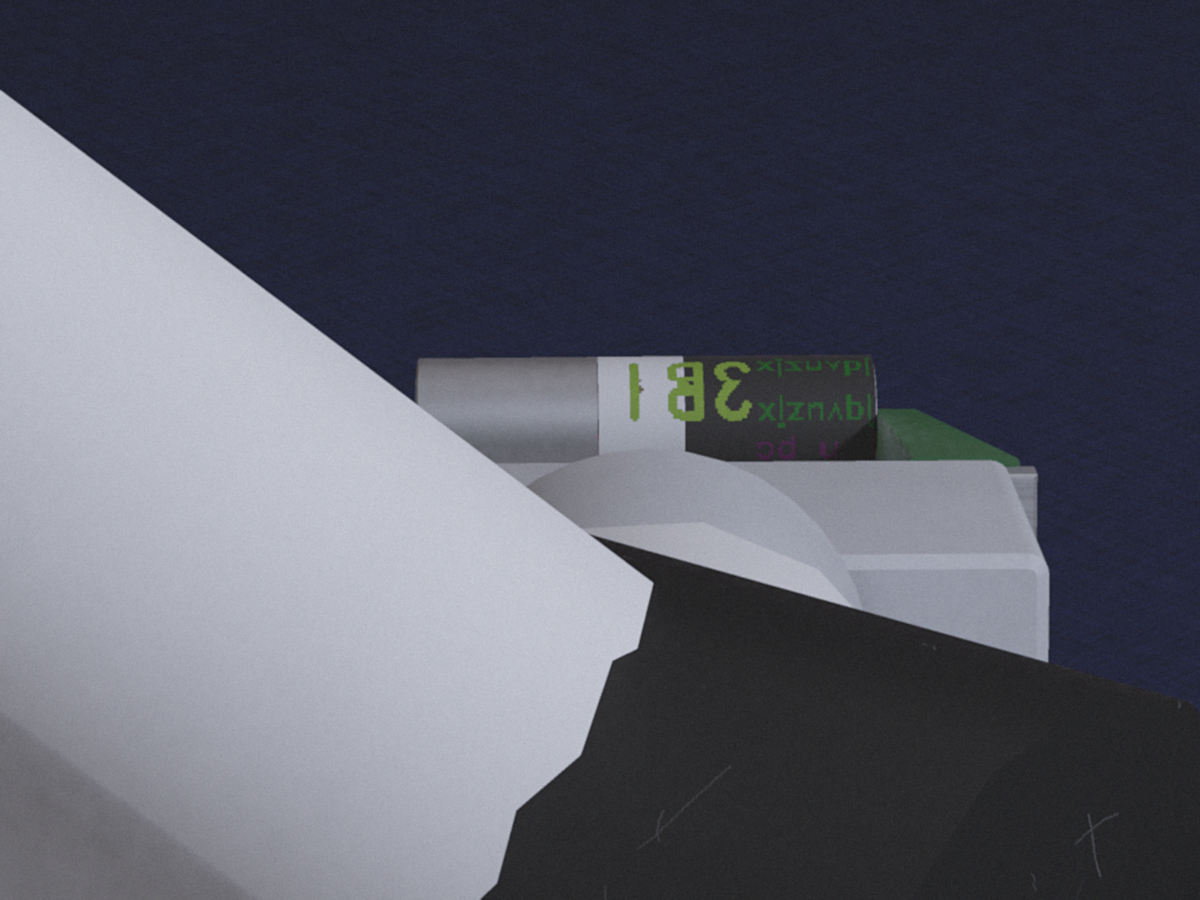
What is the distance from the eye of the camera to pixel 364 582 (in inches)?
16.59

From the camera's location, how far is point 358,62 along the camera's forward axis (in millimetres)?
3179

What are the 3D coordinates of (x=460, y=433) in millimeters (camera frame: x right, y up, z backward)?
(-21, 2, -725)

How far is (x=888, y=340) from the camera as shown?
2702mm

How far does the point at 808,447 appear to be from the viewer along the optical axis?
0.73 metres

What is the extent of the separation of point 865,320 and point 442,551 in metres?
2.31

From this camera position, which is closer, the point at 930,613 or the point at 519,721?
the point at 519,721

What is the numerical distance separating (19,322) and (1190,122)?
2.65 m

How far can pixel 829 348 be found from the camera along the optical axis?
269.3 cm

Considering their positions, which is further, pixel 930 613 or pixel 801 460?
pixel 801 460

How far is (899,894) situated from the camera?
0.40 meters

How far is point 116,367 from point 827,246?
7.973 feet

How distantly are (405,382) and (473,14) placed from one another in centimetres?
65.1

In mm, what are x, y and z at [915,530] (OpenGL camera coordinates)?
(39, -10, -597)

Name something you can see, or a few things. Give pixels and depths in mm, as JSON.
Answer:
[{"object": "battery", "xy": [657, 406], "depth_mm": 726}]

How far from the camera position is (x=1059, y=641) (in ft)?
7.67

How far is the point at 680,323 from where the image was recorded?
107.68 inches

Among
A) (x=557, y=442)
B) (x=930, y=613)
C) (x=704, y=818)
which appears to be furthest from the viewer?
(x=557, y=442)
